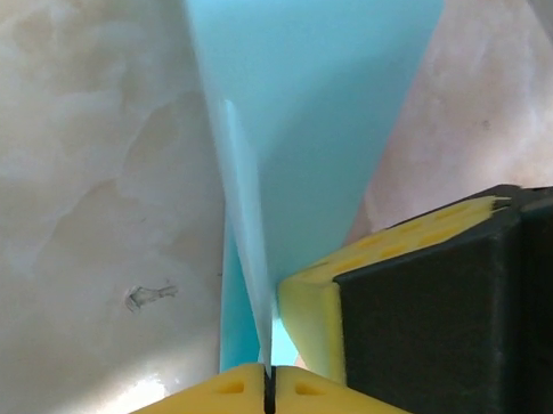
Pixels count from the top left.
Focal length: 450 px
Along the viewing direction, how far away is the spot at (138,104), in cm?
11.4 centimeters or so.
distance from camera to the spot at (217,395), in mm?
I'd say 75 millimeters.
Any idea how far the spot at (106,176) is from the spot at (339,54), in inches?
My estimate is 3.3 inches.
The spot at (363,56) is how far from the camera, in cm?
Maybe 15.2 centimeters.
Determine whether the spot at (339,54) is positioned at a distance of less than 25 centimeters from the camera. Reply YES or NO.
YES
